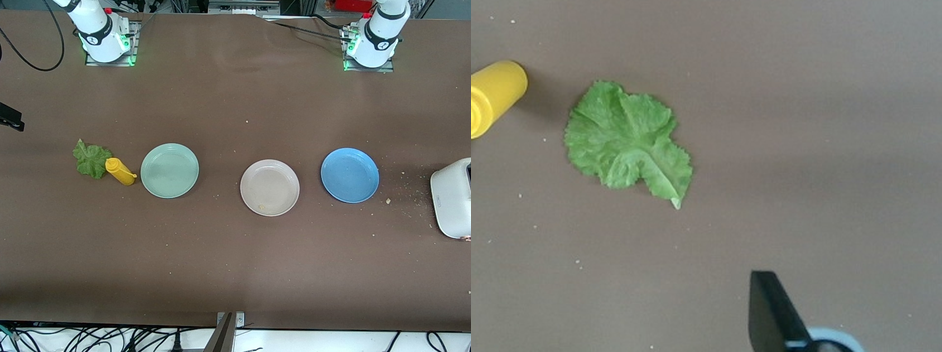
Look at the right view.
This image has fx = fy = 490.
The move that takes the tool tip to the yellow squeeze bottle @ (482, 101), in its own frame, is 4.7 inches left, 1.3 inches up and 9.8 inches forward.
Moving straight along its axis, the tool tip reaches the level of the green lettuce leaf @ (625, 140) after 15.1 inches.
